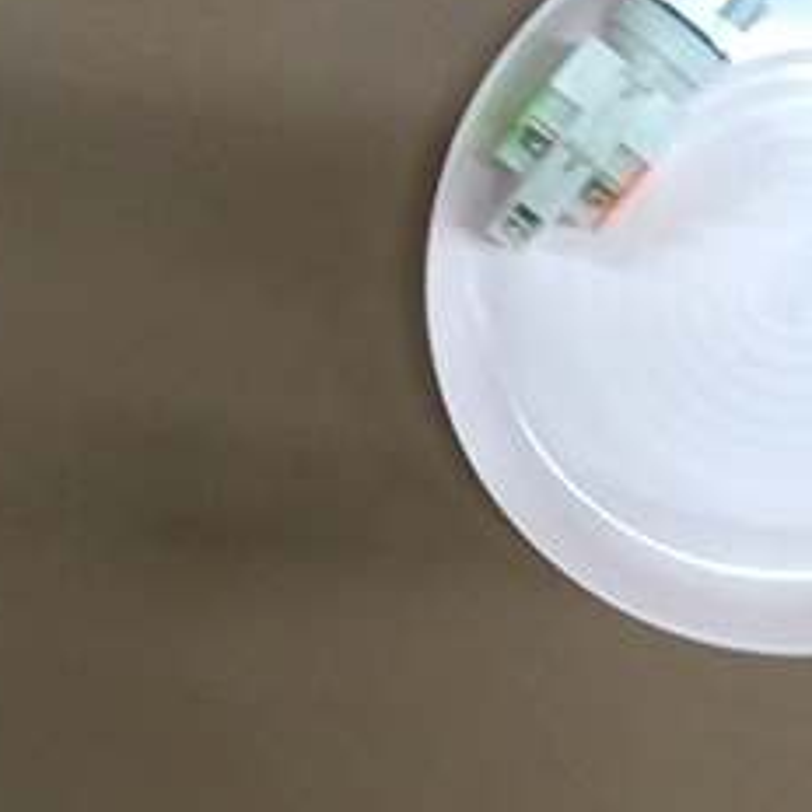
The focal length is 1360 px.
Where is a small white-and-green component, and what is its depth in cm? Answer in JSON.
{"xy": [600, 120], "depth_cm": 29.8}
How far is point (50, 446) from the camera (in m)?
0.37
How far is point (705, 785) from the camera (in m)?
0.38
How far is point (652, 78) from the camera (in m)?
0.30
